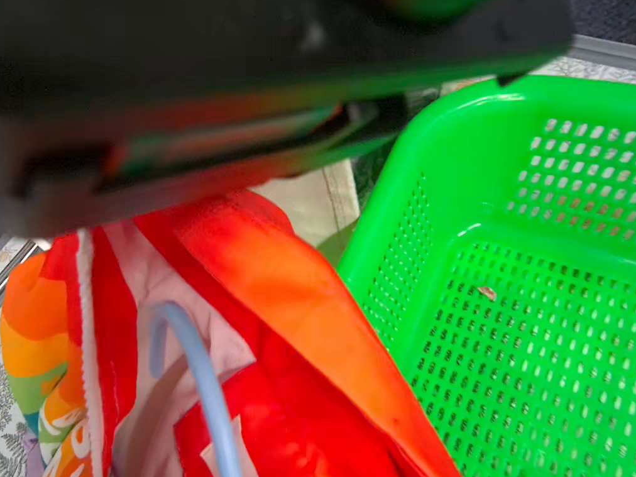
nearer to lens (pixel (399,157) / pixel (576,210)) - pixel (399,157)
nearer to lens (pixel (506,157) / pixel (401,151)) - pixel (401,151)
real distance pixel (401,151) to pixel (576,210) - 5.0 inches
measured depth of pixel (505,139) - 11.1 inches
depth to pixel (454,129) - 10.7 inches
